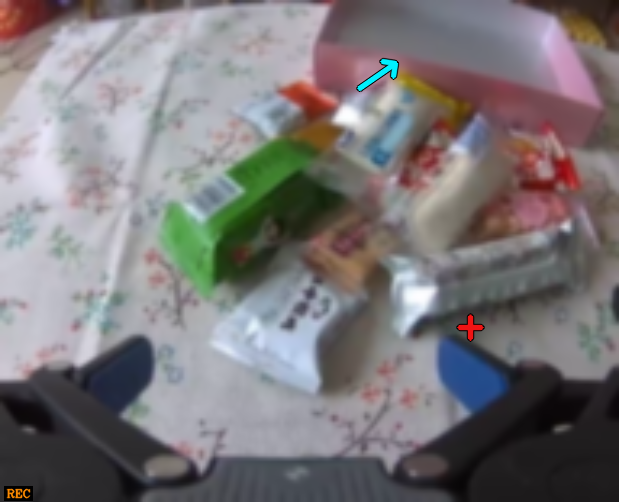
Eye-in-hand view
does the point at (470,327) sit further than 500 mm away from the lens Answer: Nope.
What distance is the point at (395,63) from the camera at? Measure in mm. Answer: Approximately 316 mm.
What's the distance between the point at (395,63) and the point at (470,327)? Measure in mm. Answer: That's roughly 207 mm.
